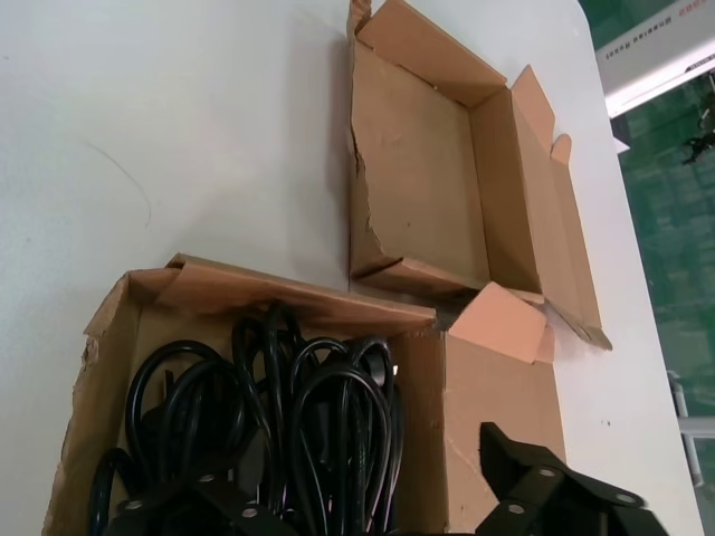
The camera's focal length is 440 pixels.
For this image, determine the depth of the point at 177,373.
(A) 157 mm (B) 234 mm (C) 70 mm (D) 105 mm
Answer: B
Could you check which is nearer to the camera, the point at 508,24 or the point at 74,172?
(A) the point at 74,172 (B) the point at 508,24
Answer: A
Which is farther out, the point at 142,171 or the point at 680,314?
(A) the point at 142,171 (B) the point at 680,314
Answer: B
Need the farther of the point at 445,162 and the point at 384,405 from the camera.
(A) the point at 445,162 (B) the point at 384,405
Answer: A
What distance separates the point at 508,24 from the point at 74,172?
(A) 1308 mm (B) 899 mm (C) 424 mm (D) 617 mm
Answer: D
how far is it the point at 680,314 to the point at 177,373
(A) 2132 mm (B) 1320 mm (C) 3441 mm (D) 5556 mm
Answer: C
